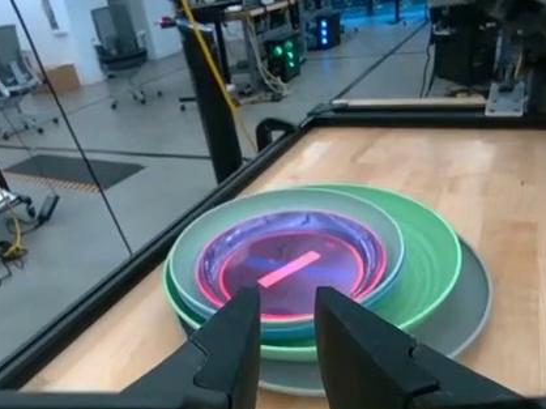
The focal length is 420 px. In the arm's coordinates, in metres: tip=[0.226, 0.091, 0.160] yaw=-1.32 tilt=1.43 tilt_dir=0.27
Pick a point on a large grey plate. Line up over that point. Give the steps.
Large grey plate: pixel (449, 331)
Going straight down, the gripper lands: below the image
Error right in the image ≈ 0.105 m
Error up in the image ≈ 0.136 m
Image right, in the arm's axes = (cos(yaw), sin(yaw)) = (cos(-1.32), sin(-1.32)) = (0.248, -0.969)
Image up, in the arm's axes = (-sin(yaw), cos(yaw)) = (0.969, 0.248)
Move = error right × image right + error up × image up = 0.105 × (0.248, -0.969) + 0.136 × (0.969, 0.248) = (0.158, -0.068) m
New position = tip + move = (0.226, 0.091) + (0.158, -0.068) = (0.384, 0.023) m
Distance to move = √(0.158² + (-0.068)²) = 0.172 m
Lined up before moving (within 0.02 m)? 0.172 ≥ 0.02, so no
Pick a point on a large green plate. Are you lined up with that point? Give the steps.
Large green plate: pixel (421, 292)
Going straight down, the gripper lands: below the image
Error right in the image ≈ 0.096 m
Error up in the image ≈ 0.166 m
Image right, in the arm's axes = (cos(yaw), sin(yaw)) = (cos(-1.32), sin(-1.32)) = (0.248, -0.969)
Image up, in the arm's axes = (-sin(yaw), cos(yaw)) = (0.969, 0.248)
Move = error right × image right + error up × image up = 0.096 × (0.248, -0.969) + 0.166 × (0.969, 0.248) = (0.185, -0.052) m
New position = tip + move = (0.226, 0.091) + (0.185, -0.052) = (0.411, 0.039) m
Distance to move = √(0.185² + (-0.052)²) = 0.192 m
Lined up (within 0.02 m)? 0.192 ≥ 0.02, so no
